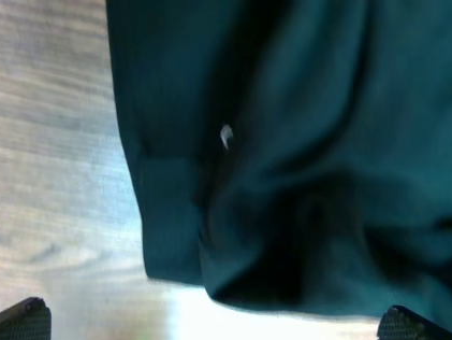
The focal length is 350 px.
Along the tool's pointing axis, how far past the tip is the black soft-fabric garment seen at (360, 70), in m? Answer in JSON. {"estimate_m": 0.040}
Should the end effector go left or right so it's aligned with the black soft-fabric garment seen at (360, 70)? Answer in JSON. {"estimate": "right"}
